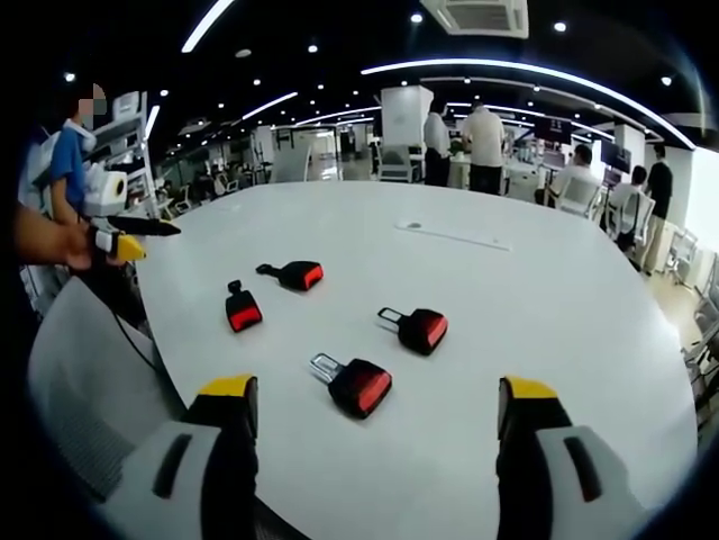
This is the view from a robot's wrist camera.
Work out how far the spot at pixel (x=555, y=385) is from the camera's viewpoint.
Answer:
189 mm
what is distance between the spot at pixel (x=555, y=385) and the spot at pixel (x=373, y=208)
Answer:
717 mm
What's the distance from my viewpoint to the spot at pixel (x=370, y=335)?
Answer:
293 mm
